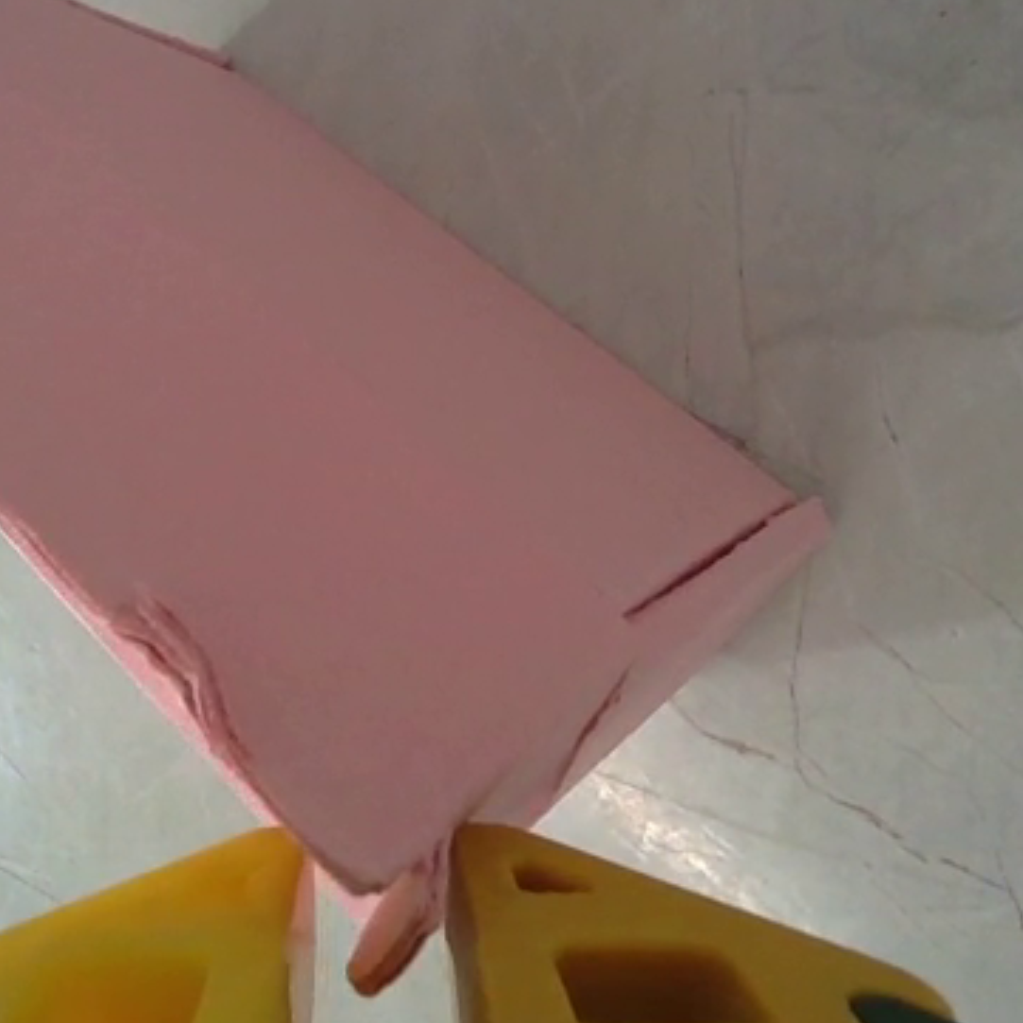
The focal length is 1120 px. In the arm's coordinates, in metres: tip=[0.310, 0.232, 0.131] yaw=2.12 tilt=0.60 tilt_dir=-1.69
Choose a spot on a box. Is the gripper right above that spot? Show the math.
Box: pixel (174, 381)
Going straight down, the gripper lands at: (375, 888)
Error right in the image ≈ -0.026 m
Error up in the image ≈ 0.043 m
Image right, in the arm's axes = (cos(yaw), sin(yaw)) = (cos(2.12), sin(2.12)) = (-0.522, 0.853)
Image up, in the arm's axes = (-sin(yaw), cos(yaw)) = (-0.853, -0.522)
Move = error right · image right + error up · image up = -0.026 · (-0.522, 0.853) + 0.043 · (-0.853, -0.522) = (-0.023, -0.045) m
Goal = tip + move = (0.310, 0.232) + (-0.023, -0.045) = (0.287, 0.187) m
Length of the move = √((-0.023)² + (-0.045)²) = 0.051 m
Lined up (within 0.02 m)? 0.051 ≥ 0.02, so no
